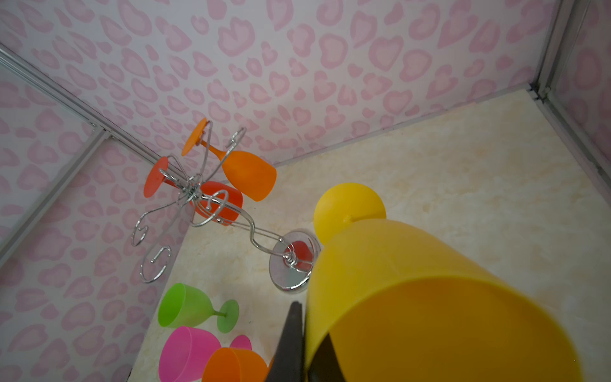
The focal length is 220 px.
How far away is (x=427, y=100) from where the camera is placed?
57.1cm

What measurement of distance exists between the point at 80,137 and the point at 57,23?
30.9 centimetres

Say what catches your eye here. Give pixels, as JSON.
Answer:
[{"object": "yellow wine glass", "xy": [413, 281]}, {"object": "wine glass rack", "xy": [230, 212]}]

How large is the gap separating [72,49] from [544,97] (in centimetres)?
115.8

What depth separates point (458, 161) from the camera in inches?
18.79

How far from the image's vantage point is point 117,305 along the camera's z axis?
70.5 centimetres

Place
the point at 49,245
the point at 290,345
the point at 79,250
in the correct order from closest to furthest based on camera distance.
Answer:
the point at 290,345, the point at 49,245, the point at 79,250

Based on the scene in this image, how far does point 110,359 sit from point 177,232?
0.422 m

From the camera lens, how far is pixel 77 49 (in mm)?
566

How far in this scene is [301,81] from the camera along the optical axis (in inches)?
22.43

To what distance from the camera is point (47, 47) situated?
1.858ft

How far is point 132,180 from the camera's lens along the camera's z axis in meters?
0.808

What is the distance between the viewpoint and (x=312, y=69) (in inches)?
21.32

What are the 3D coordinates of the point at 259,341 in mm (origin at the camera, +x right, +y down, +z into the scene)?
(-108, 325, 493)

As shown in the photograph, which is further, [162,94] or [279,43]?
[162,94]

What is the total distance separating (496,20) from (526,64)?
13.5cm

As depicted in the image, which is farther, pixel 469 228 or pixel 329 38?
pixel 329 38

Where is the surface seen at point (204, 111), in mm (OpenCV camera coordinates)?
(-321, -236, 681)
